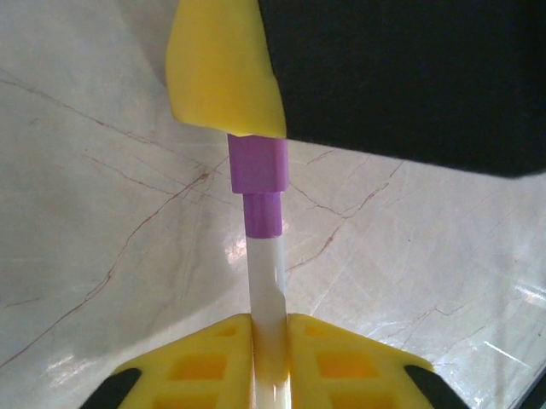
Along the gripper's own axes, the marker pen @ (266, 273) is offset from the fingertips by 0.1 centimeters left, 2.1 centimeters up and 0.0 centimeters back.
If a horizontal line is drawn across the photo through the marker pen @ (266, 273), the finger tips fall below it.
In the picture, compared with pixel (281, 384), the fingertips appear higher.
